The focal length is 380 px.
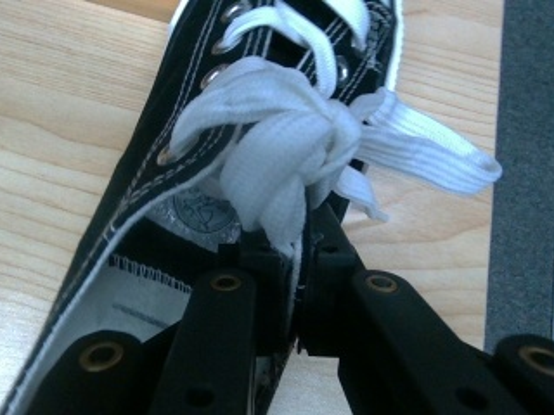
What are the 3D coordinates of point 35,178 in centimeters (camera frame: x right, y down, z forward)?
(-9.5, -1.1, 14.0)

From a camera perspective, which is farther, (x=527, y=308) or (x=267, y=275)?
(x=527, y=308)

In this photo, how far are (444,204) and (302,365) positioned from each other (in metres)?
0.096

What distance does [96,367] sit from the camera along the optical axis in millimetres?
53

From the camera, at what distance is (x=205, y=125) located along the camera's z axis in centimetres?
8.7

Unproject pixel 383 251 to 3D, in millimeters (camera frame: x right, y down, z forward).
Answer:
(45, 19, 167)

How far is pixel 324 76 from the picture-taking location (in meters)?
0.113

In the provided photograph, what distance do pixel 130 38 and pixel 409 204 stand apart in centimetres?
14.4

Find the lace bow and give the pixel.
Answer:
(284, 147)

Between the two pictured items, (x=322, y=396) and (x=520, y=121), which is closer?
(x=322, y=396)

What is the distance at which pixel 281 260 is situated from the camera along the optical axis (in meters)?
0.083

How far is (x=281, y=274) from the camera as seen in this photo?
82 mm

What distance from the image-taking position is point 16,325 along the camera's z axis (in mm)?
128

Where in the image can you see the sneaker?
(154,182)

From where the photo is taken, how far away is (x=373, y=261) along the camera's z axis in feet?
0.540

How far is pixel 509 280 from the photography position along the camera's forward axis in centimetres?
99.5

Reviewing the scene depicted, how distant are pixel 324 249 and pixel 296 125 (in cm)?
2.8

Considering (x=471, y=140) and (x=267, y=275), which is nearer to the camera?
(x=267, y=275)
